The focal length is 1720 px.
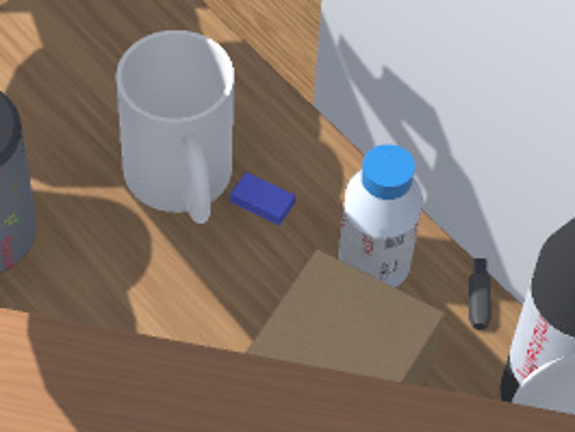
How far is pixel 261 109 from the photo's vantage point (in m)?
1.140

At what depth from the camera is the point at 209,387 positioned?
0.701 meters

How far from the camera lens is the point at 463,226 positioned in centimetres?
151.9

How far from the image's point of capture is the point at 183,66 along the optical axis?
1077 mm

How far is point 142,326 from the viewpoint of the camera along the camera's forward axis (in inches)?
41.06

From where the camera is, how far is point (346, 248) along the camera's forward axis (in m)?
1.044

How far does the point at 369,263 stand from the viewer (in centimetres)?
103.8
